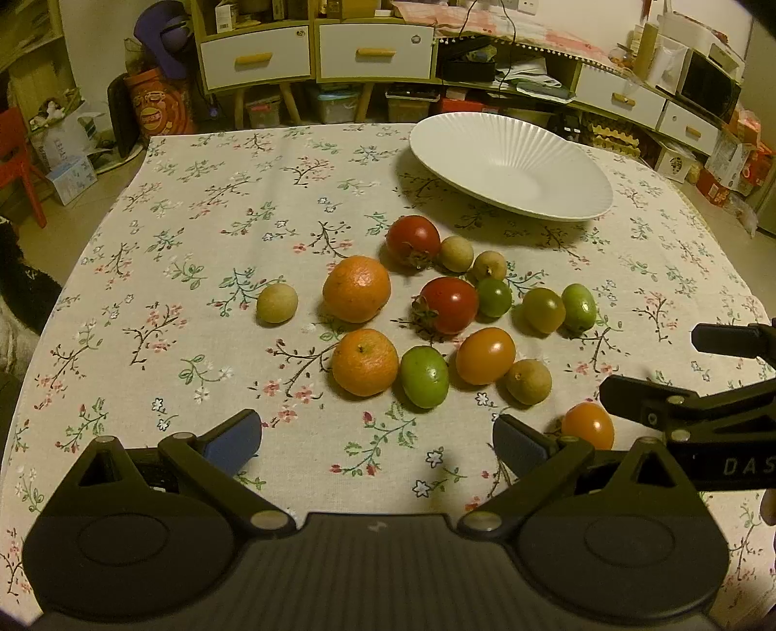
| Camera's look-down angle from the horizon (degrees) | 53° |
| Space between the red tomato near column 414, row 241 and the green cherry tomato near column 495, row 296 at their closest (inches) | 1.5in |
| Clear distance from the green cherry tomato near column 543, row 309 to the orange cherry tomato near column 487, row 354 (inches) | 1.4in |
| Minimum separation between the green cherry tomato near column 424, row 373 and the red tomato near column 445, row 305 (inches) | 0.9in |
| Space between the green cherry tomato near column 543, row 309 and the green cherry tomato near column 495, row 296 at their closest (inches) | 0.3in |
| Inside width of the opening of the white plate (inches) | 7.8in |
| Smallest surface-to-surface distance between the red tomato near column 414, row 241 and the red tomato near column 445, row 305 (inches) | 1.2in |
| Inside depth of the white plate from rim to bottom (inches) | 1.4in |
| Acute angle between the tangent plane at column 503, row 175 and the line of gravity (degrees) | 89° |
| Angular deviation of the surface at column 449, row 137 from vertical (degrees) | 60° |
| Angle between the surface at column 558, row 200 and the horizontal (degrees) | 23° |
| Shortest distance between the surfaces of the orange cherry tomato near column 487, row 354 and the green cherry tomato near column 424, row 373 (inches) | 0.4in |
